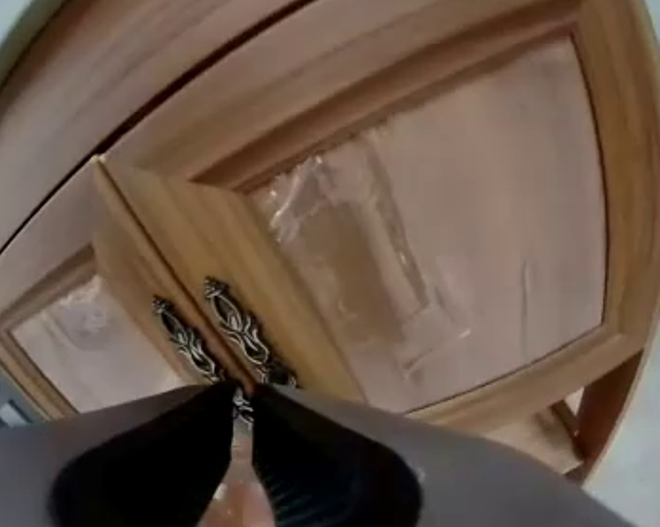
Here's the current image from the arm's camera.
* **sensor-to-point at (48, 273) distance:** 4 in
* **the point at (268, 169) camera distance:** 4 in
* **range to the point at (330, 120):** 4 in
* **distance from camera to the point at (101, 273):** 4 in
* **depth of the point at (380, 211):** 4 in
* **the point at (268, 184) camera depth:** 4 in
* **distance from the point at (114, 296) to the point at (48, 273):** 2 in
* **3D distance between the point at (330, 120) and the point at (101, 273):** 5 in
